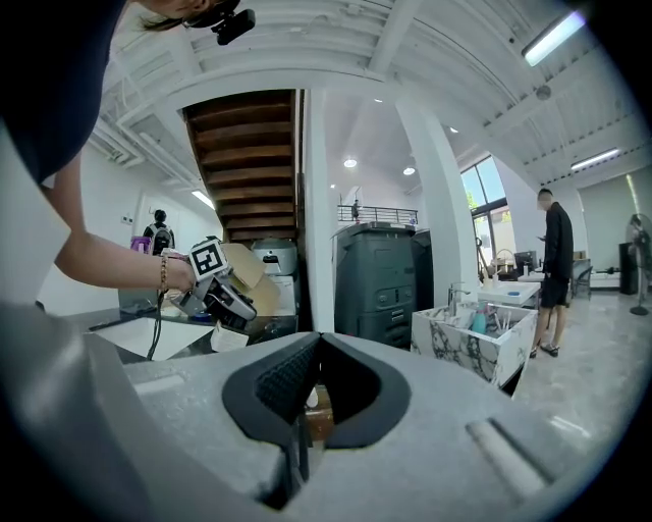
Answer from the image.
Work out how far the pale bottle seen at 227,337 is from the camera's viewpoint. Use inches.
I'd estimate 10.7 in.
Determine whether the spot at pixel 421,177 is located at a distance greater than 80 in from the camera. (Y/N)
N.
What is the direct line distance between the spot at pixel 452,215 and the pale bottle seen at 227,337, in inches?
47.5 in
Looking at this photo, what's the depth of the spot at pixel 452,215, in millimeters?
Roughly 781 mm.
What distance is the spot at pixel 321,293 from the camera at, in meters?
I'd estimate 0.848 m.
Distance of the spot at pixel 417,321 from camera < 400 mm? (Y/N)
N.
